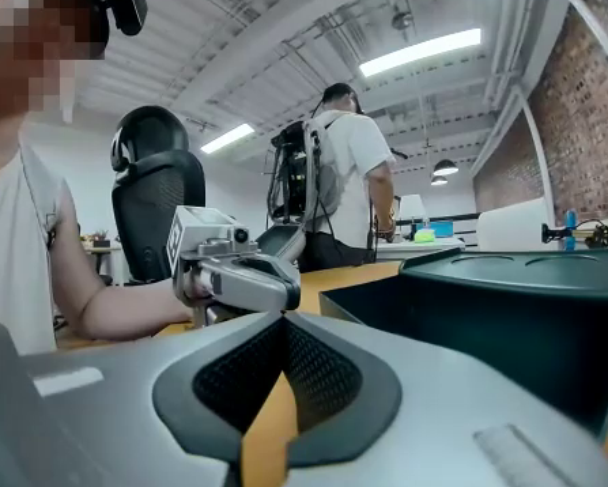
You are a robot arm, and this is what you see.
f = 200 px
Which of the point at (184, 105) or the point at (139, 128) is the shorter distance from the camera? the point at (139, 128)
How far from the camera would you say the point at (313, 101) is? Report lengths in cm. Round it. 283 centimeters
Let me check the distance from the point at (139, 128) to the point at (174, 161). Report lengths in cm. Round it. 19 centimeters
